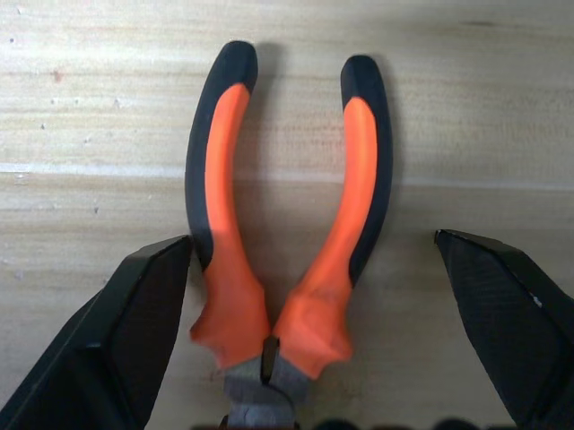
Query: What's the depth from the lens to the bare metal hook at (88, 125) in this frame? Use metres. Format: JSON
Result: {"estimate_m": null}
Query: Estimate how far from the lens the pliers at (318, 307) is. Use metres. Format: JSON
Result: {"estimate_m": 0.09}
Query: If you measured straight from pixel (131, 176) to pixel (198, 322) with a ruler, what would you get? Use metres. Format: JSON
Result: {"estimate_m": 0.05}
